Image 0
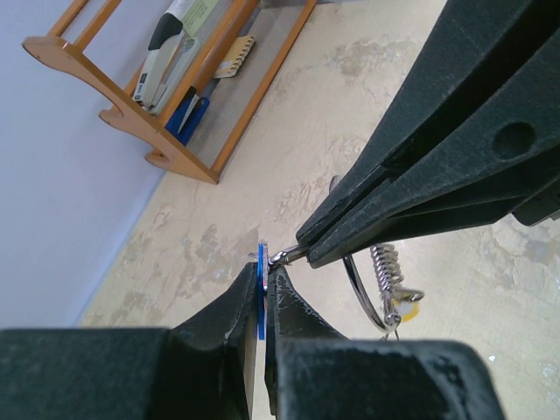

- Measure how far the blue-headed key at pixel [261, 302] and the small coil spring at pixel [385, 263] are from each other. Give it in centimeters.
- 9.6 centimetres
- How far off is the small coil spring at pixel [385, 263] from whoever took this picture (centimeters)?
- 17.3 centimetres
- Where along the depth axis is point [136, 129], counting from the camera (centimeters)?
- 51.0 centimetres
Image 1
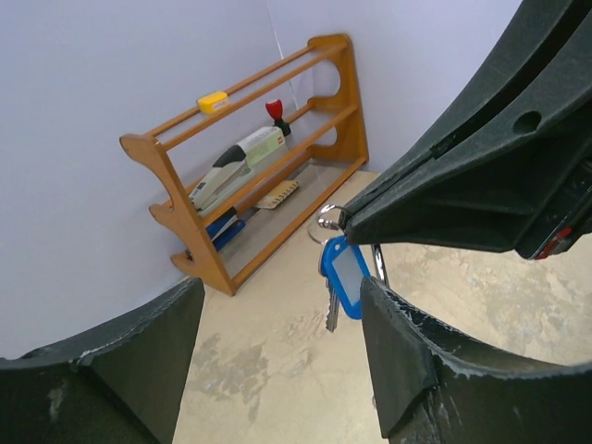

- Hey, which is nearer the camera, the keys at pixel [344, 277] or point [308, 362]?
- the keys at pixel [344, 277]
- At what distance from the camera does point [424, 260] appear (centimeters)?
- 58.9 centimetres
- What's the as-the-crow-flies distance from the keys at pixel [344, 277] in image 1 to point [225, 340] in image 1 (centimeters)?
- 46.0 centimetres
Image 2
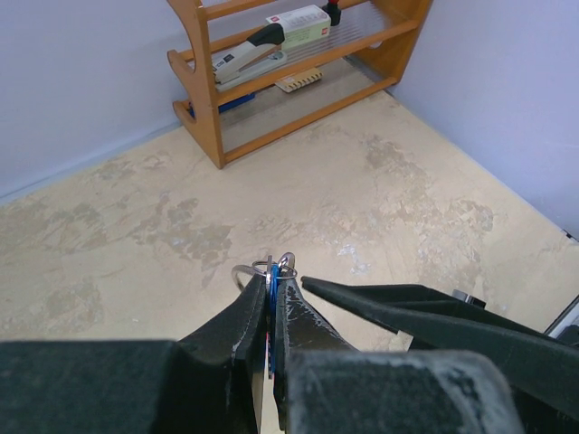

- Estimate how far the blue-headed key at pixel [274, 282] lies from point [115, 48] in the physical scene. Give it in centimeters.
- 62.5 centimetres
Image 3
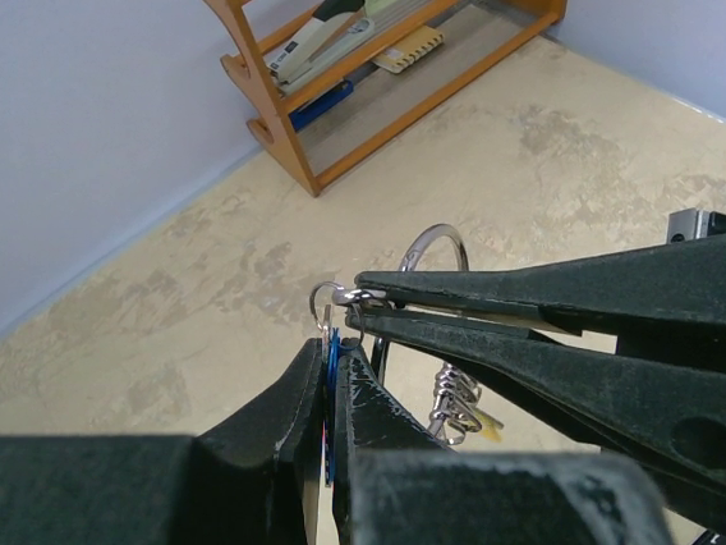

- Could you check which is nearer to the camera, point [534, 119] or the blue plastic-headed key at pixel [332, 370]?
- the blue plastic-headed key at pixel [332, 370]
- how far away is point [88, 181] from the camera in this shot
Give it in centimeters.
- 68.6 centimetres
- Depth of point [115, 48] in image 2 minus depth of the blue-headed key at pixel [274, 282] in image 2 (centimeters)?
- 45.6 centimetres
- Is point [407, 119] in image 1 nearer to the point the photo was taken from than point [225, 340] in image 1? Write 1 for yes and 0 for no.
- 0
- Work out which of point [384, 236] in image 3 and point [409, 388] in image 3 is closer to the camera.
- point [409, 388] in image 3
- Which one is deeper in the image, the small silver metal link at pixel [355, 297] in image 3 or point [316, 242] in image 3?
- point [316, 242] in image 3
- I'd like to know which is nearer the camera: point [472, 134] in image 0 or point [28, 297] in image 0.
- point [472, 134] in image 0
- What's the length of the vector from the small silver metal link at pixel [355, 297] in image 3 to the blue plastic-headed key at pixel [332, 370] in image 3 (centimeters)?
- 2.0 centimetres
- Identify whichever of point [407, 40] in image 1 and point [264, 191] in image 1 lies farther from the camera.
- point [264, 191] in image 1
